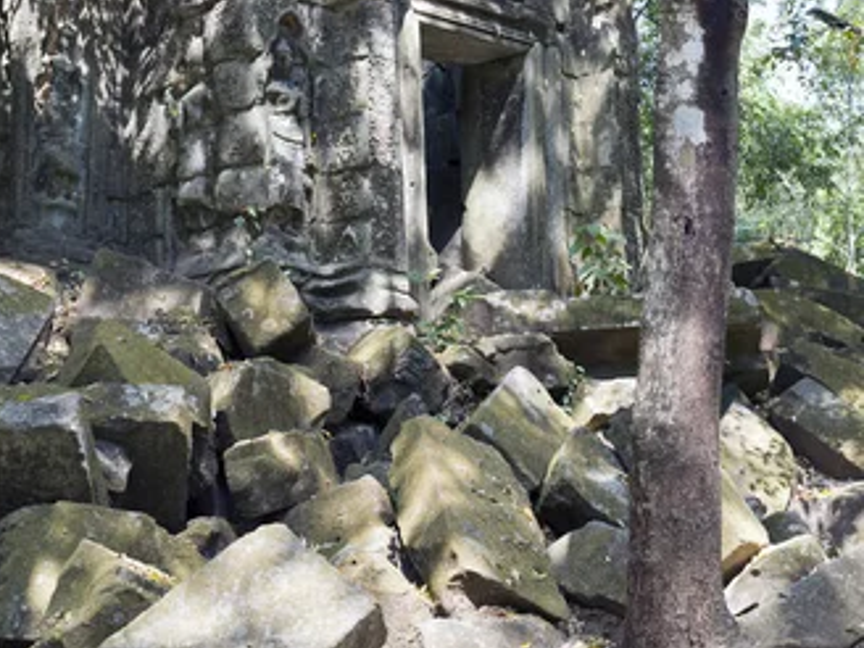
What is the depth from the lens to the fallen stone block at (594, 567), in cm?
564.1
